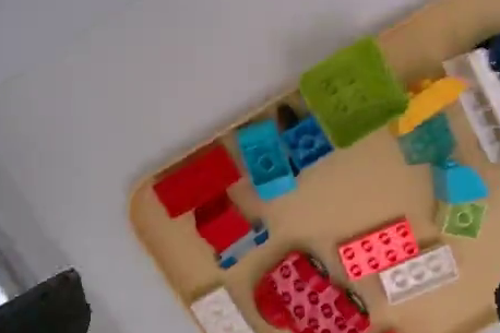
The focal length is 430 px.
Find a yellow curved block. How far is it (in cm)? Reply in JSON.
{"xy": [437, 95], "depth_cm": 33.4}
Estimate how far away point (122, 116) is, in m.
0.353
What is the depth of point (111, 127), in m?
0.353
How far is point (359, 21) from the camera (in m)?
0.358
